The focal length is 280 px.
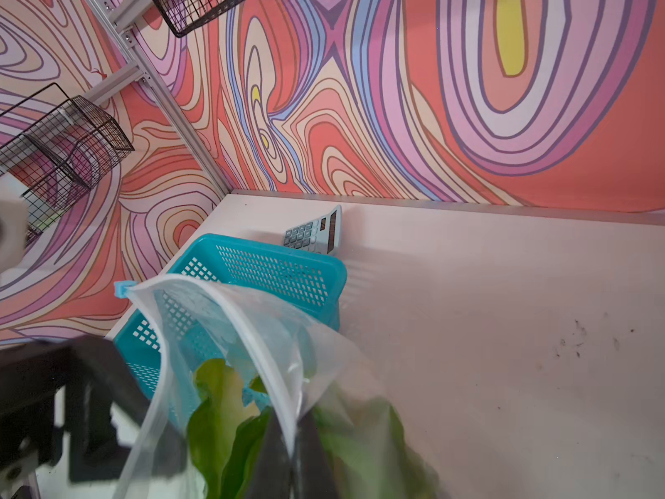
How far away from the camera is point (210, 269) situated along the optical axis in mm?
546

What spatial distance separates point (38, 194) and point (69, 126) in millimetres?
152

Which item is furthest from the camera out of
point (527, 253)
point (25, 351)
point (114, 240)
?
point (114, 240)

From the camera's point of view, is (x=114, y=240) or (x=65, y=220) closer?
(x=65, y=220)

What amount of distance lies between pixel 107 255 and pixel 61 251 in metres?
0.096

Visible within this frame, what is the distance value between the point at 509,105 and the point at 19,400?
1.752 ft

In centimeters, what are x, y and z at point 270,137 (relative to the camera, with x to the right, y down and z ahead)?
(-15.2, -25.2, 65.4)

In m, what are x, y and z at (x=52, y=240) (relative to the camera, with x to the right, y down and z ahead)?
(-0.641, -0.020, 0.552)

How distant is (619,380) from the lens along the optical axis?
309 mm

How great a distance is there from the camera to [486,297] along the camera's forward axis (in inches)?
15.61

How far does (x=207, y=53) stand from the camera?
568 millimetres

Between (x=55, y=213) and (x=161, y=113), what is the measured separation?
13.95 inches

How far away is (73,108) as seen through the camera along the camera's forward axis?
52.7 cm

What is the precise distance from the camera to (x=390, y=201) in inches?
23.42

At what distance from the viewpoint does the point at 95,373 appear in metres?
0.124

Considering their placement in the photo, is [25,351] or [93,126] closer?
[25,351]

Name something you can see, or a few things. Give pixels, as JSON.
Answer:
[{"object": "zip-top bag", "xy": [212, 319]}]

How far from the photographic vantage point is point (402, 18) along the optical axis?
1.272 feet
